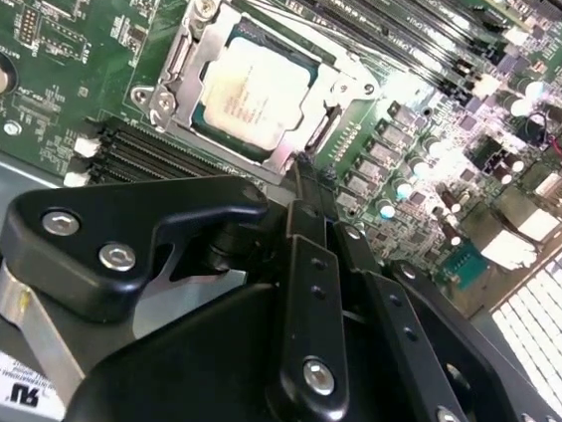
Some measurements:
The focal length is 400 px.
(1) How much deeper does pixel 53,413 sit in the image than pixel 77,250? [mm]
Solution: 56
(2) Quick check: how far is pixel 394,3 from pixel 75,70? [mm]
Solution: 147
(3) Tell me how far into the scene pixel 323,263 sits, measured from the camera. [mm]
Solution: 95
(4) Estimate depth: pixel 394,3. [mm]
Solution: 167
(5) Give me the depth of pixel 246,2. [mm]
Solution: 166
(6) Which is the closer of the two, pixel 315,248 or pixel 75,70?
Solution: pixel 315,248
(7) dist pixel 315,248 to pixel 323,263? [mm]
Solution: 5
